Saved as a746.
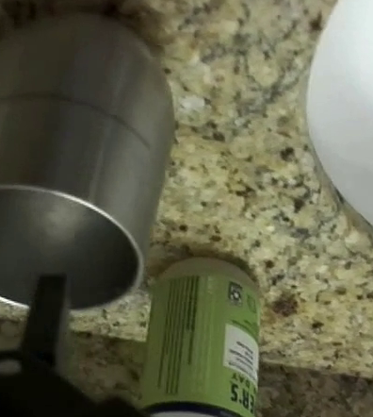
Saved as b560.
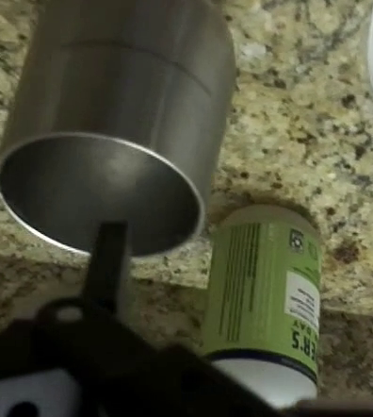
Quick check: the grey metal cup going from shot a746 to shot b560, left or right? Right.
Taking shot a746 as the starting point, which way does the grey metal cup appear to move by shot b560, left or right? Right.
